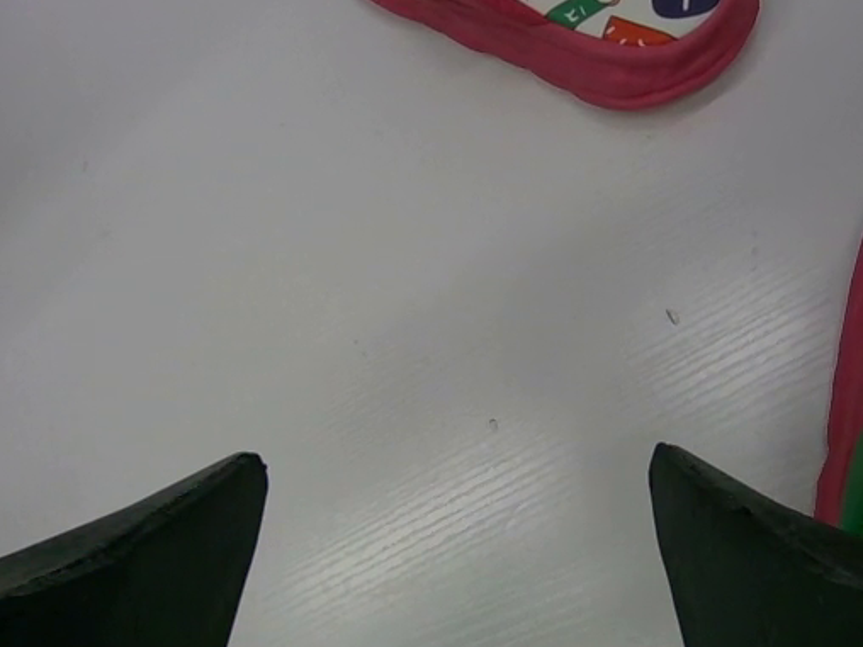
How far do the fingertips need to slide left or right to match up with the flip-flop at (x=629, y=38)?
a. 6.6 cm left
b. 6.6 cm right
b

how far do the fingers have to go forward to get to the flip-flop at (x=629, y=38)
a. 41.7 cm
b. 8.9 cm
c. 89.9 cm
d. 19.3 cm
d

